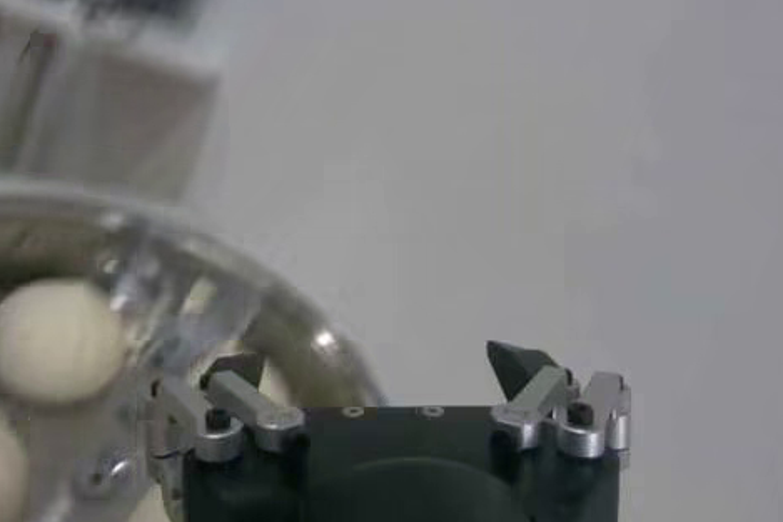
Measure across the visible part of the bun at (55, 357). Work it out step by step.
Actual size ≈ 7.4 cm
Edges: (55, 279), (55, 404)
Apparent size = 404 - 279 = 125 px
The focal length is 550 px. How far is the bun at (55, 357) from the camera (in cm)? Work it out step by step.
Distance = focal length * actual size / apparent size = 550 * 7.4 / 125 = 32.6 cm
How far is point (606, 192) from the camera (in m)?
0.469
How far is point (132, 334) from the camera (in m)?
0.388
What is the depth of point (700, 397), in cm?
40.2
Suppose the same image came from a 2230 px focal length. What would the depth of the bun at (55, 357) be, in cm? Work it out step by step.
Distance = focal length * actual size / apparent size = 2230 * 7.4 / 125 = 132.0 cm
